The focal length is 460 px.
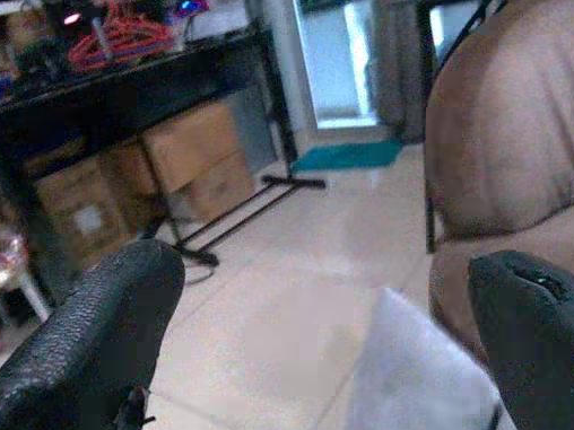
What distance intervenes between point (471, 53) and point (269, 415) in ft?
2.60

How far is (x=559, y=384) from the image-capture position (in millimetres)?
70

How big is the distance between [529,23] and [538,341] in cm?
80.0

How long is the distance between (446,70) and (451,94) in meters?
0.06

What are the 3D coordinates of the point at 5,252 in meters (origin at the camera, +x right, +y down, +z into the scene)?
(-0.815, 0.108, 1.321)

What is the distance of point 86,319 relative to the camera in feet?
0.22

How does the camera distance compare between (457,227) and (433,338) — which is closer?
(433,338)

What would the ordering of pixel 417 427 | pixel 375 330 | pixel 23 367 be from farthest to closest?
pixel 375 330 → pixel 417 427 → pixel 23 367

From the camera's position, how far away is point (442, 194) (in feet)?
2.33

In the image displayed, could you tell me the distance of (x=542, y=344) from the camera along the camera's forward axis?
74 millimetres

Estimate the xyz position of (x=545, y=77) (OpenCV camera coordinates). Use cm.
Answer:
(39.2, -20.9, 70.2)

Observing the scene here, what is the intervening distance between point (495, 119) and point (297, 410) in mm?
687

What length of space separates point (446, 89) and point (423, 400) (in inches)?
17.87

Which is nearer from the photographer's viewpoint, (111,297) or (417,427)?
(111,297)

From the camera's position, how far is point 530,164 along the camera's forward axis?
69.3 cm

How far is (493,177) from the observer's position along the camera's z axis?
2.214 ft

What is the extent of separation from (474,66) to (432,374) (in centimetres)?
46.0

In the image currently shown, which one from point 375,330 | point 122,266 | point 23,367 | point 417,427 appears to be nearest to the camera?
point 23,367

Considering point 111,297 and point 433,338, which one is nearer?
point 111,297

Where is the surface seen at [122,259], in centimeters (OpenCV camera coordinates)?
(-3.0, 0.8, 8.5)

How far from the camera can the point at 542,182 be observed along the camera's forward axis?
2.331 ft

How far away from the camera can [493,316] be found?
90mm

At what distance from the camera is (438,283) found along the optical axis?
68.6cm
